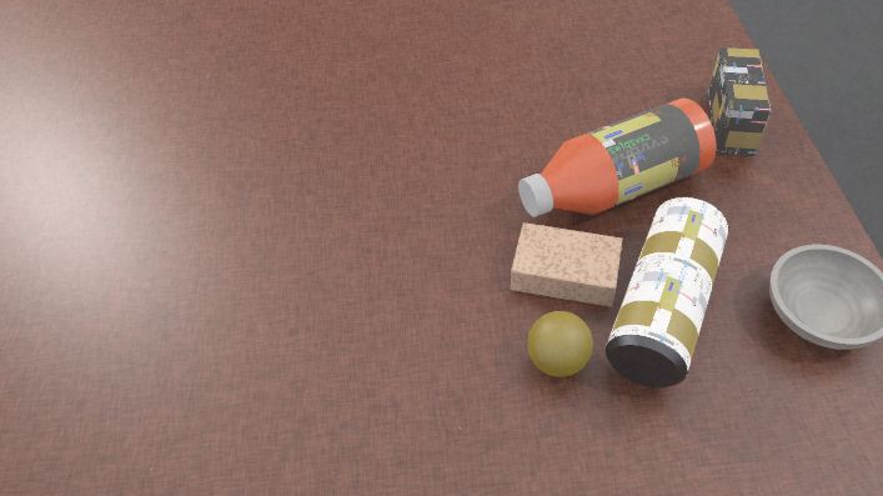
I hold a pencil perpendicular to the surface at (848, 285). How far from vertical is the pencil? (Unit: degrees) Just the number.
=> 37
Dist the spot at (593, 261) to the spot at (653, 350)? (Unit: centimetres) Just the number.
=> 9.5
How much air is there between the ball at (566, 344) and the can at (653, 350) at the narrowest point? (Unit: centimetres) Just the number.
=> 0.8
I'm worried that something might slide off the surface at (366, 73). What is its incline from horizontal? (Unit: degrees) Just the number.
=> 0
